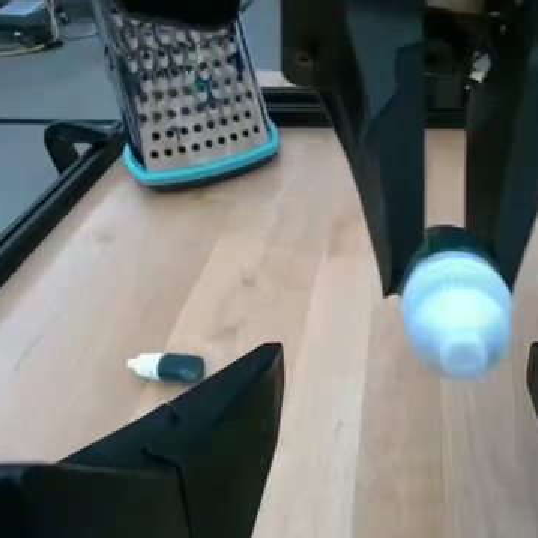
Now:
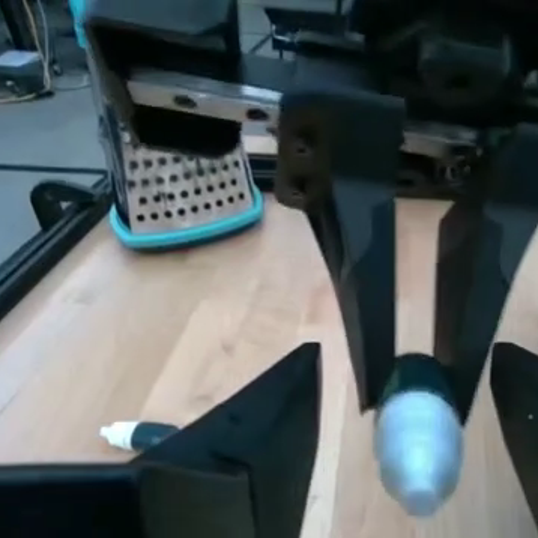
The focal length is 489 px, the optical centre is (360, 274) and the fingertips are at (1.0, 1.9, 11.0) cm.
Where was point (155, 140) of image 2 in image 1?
[147, 11]
